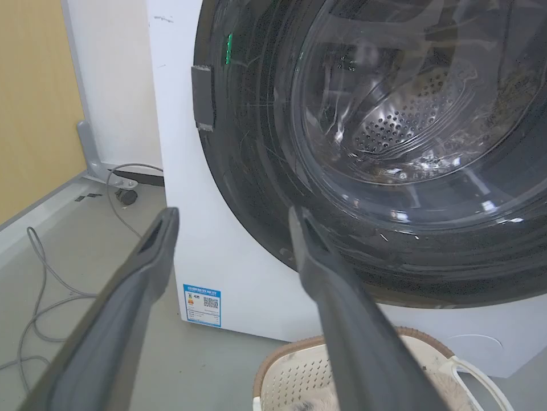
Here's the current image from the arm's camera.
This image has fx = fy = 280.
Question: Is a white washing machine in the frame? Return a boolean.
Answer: True

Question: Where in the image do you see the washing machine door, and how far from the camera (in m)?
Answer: (390, 143), 0.361 meters

